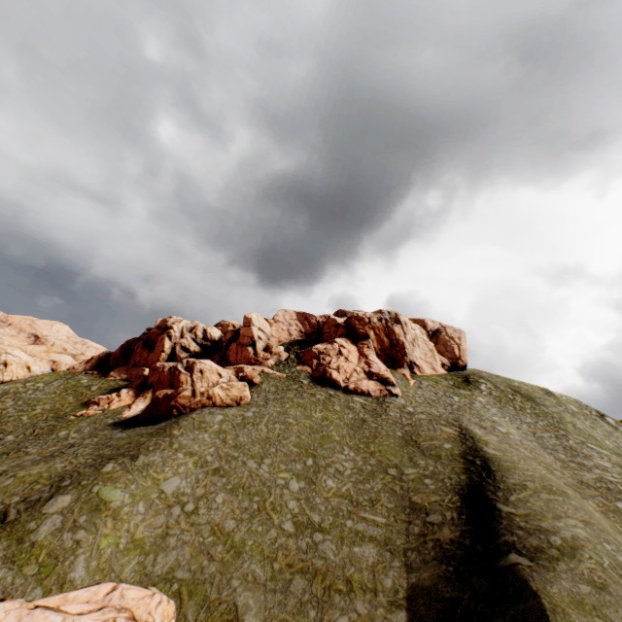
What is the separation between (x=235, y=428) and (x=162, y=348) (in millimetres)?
27120

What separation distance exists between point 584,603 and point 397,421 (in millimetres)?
23809

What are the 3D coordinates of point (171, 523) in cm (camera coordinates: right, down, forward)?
(-867, 1321, 1934)

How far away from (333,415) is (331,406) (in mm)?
2010

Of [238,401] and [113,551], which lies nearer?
[113,551]

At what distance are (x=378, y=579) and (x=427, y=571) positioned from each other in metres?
2.61

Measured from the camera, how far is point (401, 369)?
5047cm

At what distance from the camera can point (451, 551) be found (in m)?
17.1

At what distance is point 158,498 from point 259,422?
39.0 ft

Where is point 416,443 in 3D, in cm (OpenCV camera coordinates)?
(1048, 1318, 3091)

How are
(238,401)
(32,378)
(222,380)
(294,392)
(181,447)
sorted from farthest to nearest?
(32,378) > (222,380) > (294,392) > (238,401) > (181,447)

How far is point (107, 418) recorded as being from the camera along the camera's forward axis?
34719 millimetres

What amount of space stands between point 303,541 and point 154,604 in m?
8.45

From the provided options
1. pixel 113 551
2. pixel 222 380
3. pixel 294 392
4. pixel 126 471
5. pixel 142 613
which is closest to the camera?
pixel 142 613

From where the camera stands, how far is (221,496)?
22.1m

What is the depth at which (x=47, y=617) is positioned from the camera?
10391 millimetres

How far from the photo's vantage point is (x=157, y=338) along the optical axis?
176 ft

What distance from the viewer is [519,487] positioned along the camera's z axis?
2094 centimetres

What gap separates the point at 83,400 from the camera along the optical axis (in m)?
40.5

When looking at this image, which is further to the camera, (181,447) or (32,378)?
(32,378)

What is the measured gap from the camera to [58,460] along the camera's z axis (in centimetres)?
2392

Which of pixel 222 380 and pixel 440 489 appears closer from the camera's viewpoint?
pixel 440 489

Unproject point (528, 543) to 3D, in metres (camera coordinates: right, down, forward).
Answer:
(10.91, 11.69, 15.62)
